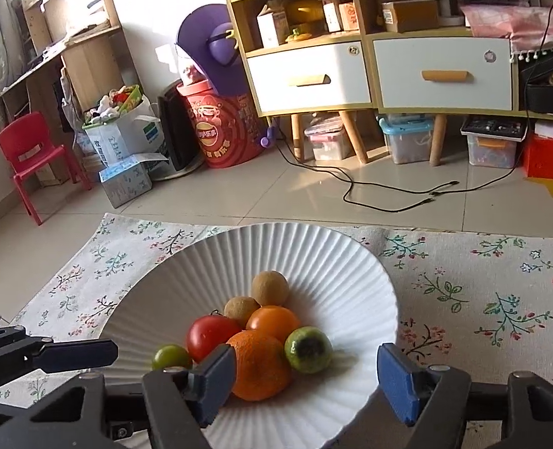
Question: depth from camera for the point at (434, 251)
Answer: Approximately 0.290 m.

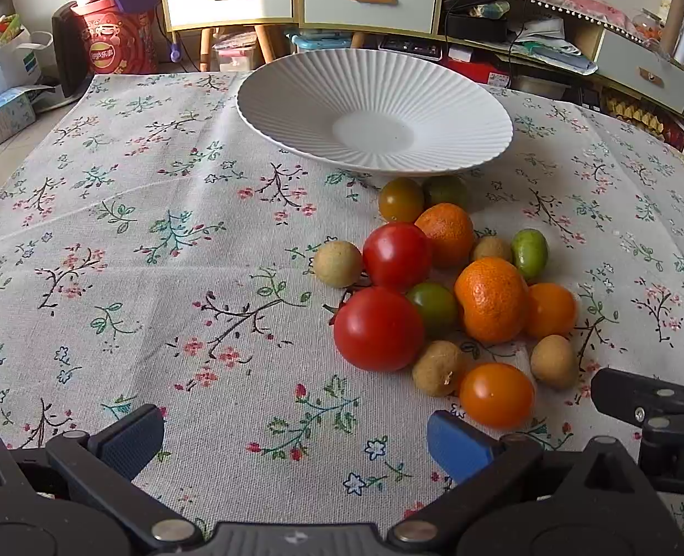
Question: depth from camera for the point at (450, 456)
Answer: Approximately 0.118 m.

